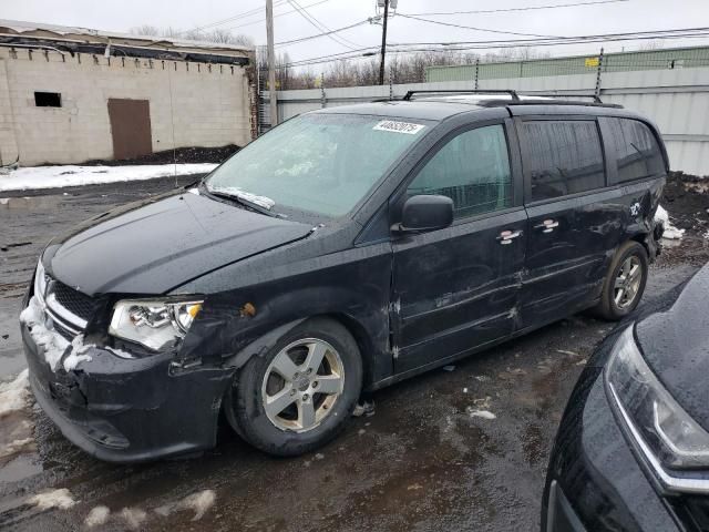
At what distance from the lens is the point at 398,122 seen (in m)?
3.48

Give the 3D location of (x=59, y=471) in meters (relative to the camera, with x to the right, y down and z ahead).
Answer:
(-1.49, 1.03, 2.79)

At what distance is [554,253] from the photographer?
3986mm

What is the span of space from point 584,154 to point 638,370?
2.84 m

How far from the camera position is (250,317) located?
2574 mm

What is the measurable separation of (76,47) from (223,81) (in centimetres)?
525

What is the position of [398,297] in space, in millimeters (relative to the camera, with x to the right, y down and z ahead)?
(246, 178, 3123)

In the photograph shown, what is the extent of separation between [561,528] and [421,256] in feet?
5.59

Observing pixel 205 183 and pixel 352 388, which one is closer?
pixel 352 388

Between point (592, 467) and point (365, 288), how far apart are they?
4.97 ft

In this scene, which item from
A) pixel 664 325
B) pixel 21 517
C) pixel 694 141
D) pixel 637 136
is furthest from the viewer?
pixel 694 141

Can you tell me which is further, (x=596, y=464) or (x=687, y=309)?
(x=687, y=309)

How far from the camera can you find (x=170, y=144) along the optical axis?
817 inches

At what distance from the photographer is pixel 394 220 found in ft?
10.1

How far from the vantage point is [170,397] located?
243cm

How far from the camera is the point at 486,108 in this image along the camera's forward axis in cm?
366

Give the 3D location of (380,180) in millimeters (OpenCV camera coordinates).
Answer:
(146, -480, 3105)

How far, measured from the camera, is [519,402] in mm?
3604

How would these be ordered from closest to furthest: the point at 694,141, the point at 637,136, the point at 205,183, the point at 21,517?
1. the point at 21,517
2. the point at 205,183
3. the point at 637,136
4. the point at 694,141

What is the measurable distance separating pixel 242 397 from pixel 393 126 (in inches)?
73.8

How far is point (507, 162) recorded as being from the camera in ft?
12.1

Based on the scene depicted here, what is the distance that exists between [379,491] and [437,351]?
0.99m

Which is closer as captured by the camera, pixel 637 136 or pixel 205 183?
pixel 205 183
